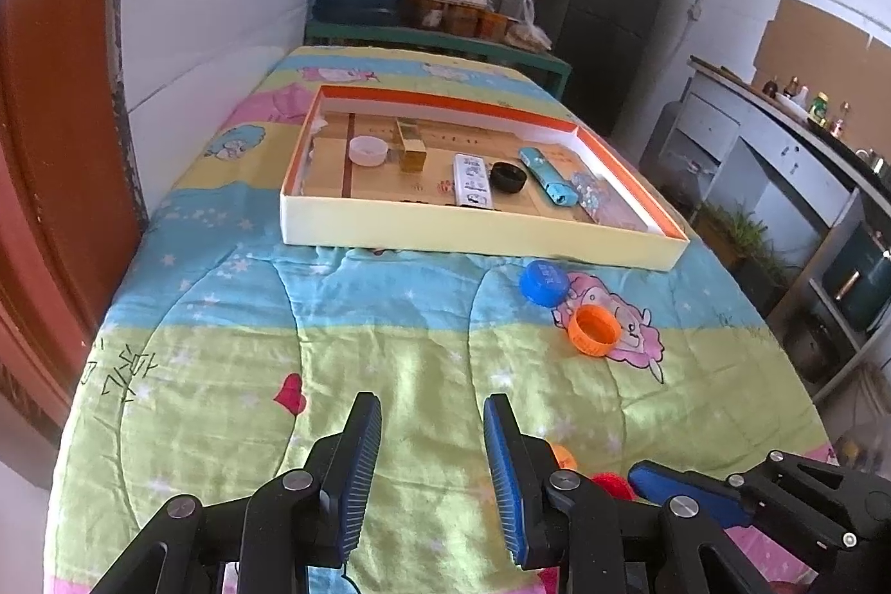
width (the blue cap near (544, 283)): 30 millimetres.
the orange cap near (594, 329) / the blue cap near (544, 283) distance: 41 millimetres.
